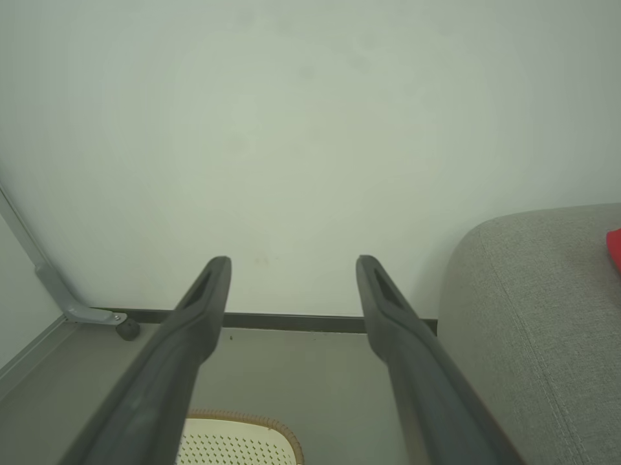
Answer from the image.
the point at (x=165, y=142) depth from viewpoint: 24 in.
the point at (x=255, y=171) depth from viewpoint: 24 in.
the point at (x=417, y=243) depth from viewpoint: 24 in.
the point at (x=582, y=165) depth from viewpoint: 19 in.
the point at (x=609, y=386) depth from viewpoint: 8 in.
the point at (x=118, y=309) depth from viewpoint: 35 in.
